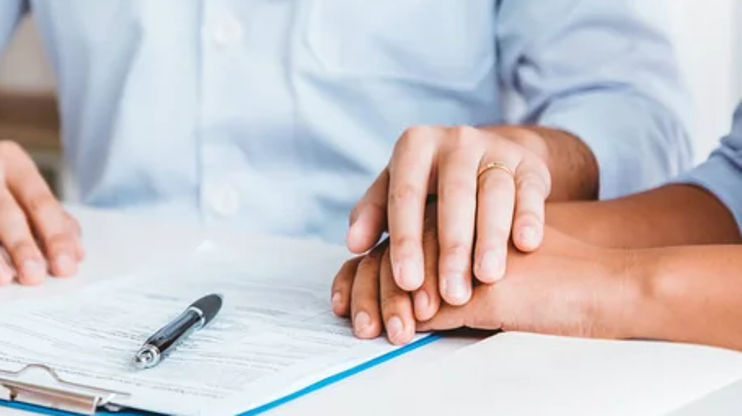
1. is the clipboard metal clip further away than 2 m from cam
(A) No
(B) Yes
A
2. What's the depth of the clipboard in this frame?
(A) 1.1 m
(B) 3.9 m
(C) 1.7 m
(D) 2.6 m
A
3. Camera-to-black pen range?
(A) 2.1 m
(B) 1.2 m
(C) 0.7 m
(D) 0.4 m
B
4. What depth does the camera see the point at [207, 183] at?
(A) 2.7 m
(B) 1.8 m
B
